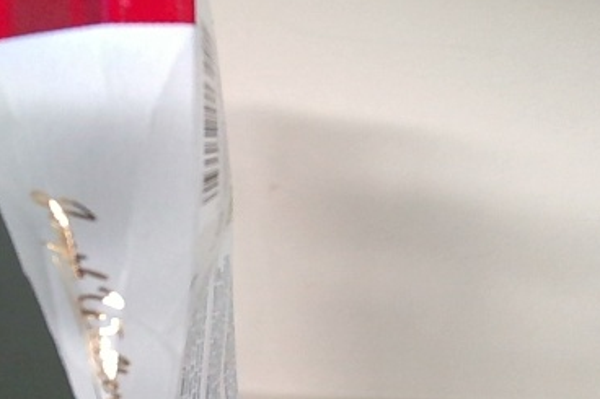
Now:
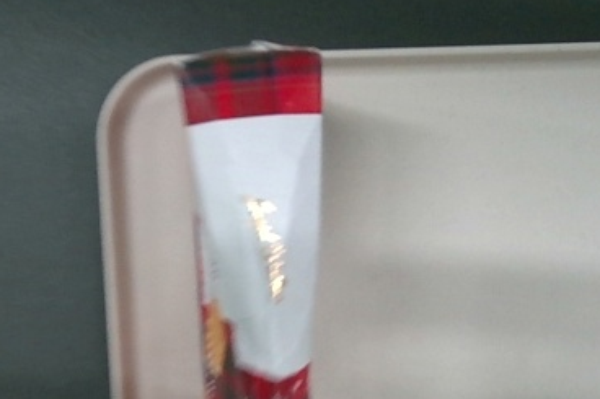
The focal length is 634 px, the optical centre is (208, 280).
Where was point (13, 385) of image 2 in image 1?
hidden
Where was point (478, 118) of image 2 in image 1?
[472, 7]
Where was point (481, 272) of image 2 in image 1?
[458, 139]
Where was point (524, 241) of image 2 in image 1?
[494, 116]
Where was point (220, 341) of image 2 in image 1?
moved
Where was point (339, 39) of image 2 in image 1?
out of view
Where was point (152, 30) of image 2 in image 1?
out of view
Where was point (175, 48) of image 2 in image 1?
out of view
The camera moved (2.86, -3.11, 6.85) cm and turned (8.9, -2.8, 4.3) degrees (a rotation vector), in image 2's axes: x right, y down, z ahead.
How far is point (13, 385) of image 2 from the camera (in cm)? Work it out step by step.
Match in image 1: hidden, so can't triangulate
Depth by eye ≈ 29.8 cm
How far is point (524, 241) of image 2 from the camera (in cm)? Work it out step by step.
Match in image 1: (494, 116)
Lens distortion: small
With the camera's turn undone = (494, 116) rotated by (-8.9, 2.8, -4.3) degrees = (513, 193)
Parallax in y = 193 - 241 = -48 px
Pixels from centre = 193 - 280 = -87 px
Depth = (focal length · move down - pixels from centre · move ahead) / parallax = (634 · (-3.11) - (-87) · 6.85) / (-48) = (-1971.74 - (-595.95)) / (-48) = -1375.79 / (-48) = 28.7 cm
